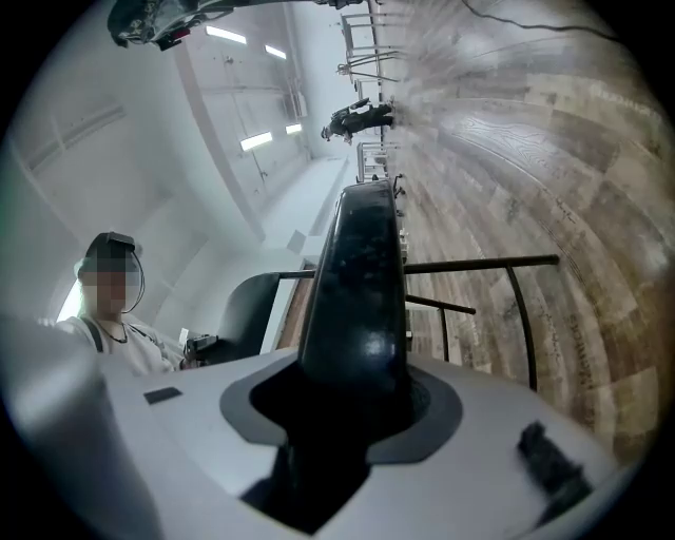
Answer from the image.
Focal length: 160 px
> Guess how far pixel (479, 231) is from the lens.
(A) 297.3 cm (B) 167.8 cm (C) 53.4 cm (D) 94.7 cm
(C)
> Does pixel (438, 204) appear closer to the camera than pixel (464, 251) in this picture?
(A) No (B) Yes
(A)
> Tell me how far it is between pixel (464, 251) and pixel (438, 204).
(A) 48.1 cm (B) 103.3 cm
(A)
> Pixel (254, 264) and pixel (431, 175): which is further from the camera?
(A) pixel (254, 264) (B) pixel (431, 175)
(A)
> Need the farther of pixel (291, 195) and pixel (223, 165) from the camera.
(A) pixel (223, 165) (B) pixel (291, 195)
(B)
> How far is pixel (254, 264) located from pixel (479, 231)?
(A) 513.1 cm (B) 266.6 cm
(B)
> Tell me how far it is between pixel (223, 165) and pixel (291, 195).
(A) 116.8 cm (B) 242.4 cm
(B)
